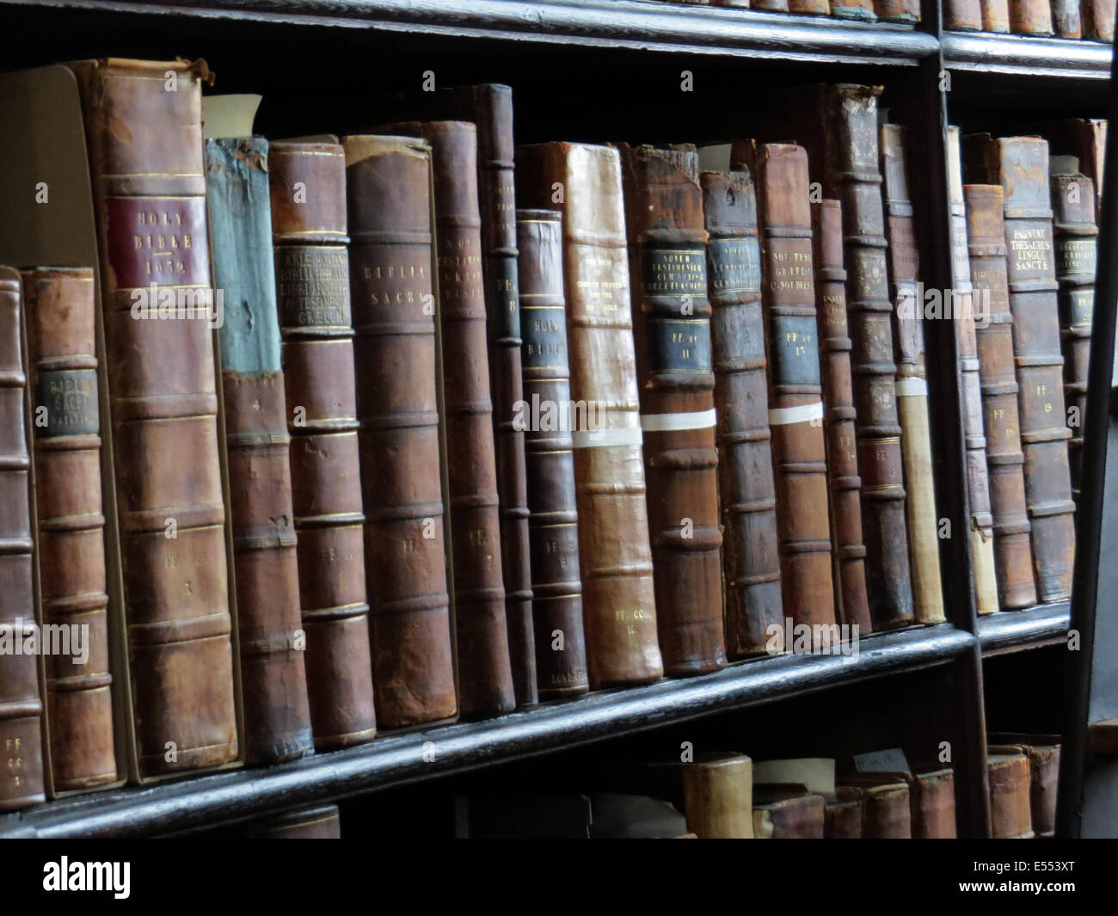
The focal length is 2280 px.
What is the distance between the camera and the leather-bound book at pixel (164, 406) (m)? 1.208 m
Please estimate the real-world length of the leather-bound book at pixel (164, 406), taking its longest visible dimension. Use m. 0.370 m
